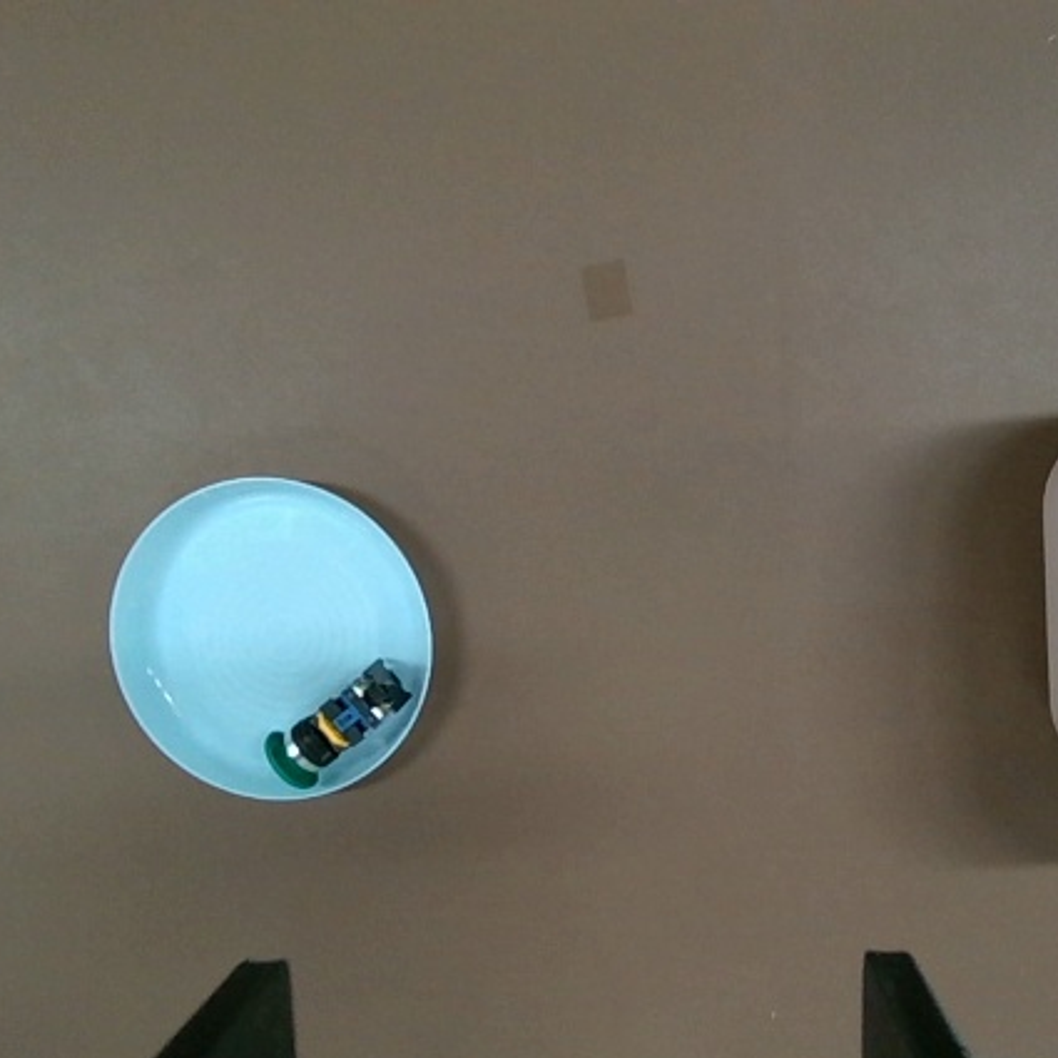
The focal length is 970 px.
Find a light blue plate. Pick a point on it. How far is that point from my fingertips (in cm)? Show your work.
Where the fingertips would meet: at (584, 972), depth ≈ 16.4 cm
Light blue plate: at (265, 586), depth ≈ 55.2 cm
Forward = object depth - fingertip depth = 55.2 - 16.4 = 38.8 cm
Right of the fingertips ≈ -20.8 cm
Down from the fingertips ≈ -7.5 cm
Distance = sqrt(forward^2 + right^2 + down^2) = sqrt(38.8^2 + (-20.8)^2 + (-7.5)^2) = 44.7 cm
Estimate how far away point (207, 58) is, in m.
0.512
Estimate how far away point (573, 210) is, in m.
0.516
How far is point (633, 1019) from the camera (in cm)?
58.5
